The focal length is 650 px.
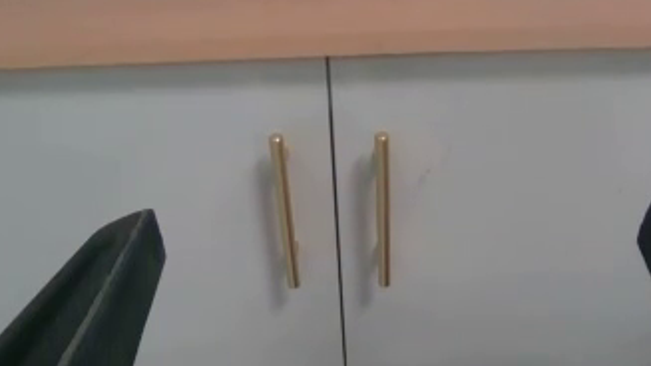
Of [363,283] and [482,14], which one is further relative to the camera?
[363,283]

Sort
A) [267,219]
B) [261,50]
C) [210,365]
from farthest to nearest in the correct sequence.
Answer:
1. [210,365]
2. [267,219]
3. [261,50]

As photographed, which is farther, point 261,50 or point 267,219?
point 267,219

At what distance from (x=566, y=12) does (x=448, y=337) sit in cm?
31.5

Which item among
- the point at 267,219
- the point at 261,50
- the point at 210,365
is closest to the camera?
the point at 261,50

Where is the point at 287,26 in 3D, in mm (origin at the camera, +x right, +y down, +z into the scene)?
(-26, -110, 481)

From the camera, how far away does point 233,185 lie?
0.540m

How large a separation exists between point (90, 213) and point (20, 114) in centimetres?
9.6

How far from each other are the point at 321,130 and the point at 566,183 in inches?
8.11

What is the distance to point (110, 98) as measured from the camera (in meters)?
0.504

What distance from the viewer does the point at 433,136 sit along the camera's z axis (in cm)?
51.1

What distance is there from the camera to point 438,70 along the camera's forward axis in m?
0.482

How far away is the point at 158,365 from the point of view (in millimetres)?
653

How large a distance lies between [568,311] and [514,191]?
0.154 m

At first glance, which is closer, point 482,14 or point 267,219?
point 482,14

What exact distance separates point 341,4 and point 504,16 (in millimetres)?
128

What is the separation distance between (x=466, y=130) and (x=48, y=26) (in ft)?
1.077

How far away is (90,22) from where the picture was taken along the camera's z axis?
0.518 meters

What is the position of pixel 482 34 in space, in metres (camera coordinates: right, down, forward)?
(0.110, -0.102, 0.461)

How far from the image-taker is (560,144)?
1.676ft

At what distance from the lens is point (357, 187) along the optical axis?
1.762 feet

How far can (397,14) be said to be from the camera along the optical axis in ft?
1.623

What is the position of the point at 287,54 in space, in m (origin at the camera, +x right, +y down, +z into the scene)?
(-0.025, -0.089, 0.473)
